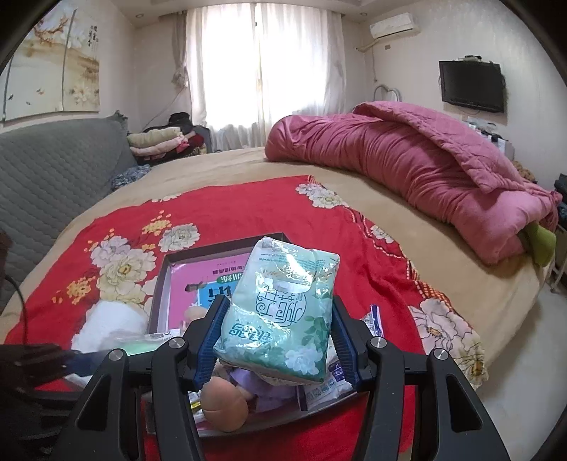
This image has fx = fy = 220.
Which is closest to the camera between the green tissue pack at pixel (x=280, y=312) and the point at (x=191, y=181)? The green tissue pack at pixel (x=280, y=312).
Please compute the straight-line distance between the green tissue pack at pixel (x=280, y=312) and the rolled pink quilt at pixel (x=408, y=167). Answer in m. 0.616 metres.
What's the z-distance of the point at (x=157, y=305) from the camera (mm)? 259 millimetres.
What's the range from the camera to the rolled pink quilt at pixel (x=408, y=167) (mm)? 523 millimetres.
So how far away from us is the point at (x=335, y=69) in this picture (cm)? 231.6 centimetres.
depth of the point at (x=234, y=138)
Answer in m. 2.557 metres.
